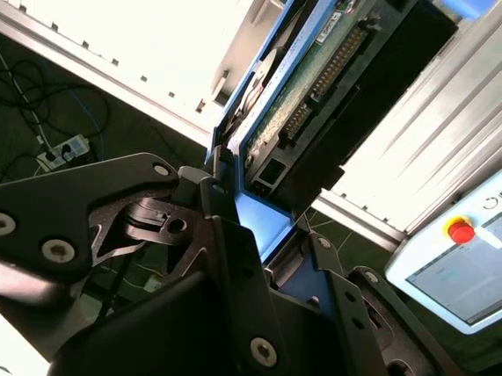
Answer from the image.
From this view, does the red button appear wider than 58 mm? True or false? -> false
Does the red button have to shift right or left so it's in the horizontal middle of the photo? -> left
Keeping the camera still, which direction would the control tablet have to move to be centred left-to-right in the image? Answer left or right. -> left
